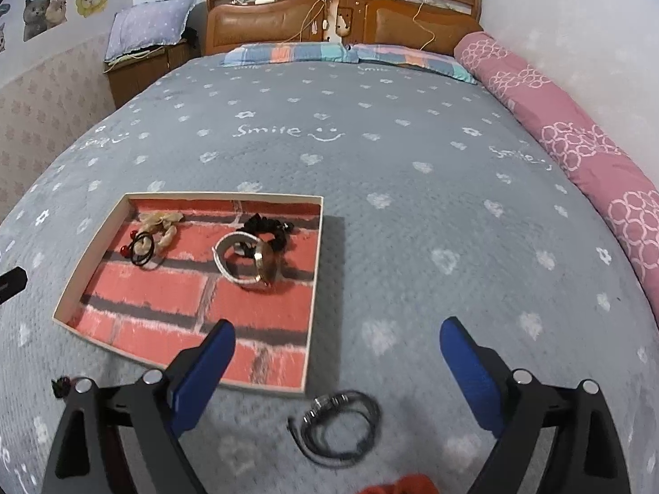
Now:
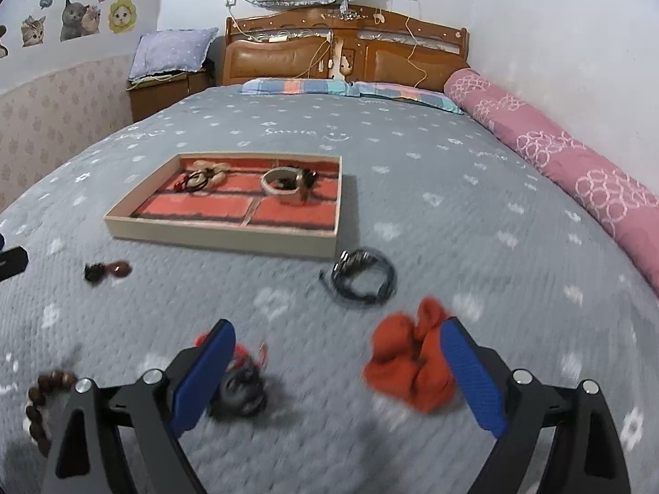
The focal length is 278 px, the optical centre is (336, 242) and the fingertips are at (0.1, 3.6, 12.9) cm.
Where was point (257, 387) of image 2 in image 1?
out of view
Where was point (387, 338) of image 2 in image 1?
out of view
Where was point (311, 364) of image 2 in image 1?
out of view
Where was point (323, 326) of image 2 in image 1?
[294, 485]
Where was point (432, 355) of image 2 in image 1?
out of view
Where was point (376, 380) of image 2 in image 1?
out of view
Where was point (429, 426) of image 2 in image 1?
out of view
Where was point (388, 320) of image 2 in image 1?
out of view
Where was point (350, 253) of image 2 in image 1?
[325, 399]
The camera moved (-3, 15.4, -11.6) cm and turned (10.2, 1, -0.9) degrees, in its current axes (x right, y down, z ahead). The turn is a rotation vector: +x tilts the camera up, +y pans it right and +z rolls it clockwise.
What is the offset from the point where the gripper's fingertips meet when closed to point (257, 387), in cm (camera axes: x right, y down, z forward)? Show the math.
Same point in image 1: out of view, so can't triangulate
Depth ≈ 15.6 cm
Right of the camera ≈ -5.1 cm
Down from the camera ≈ 9.3 cm
Offset = (right, down, depth) − fingertips = (-5.1, 9.3, 15.6) − (0.1, 3.6, 12.9) = (-5.2, 5.7, 2.7) cm
Between the fingers? no
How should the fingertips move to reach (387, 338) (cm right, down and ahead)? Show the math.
Same point in image 1: out of view, so can't triangulate
Depth ≈ 19.2 cm
Right of the camera ≈ 3.8 cm
Down from the camera ≈ 7.1 cm
Offset = (right, down, depth) − fingertips = (3.8, 7.1, 19.2) − (0.1, 3.6, 12.9) = (3.7, 3.5, 6.3) cm
Between the fingers? no
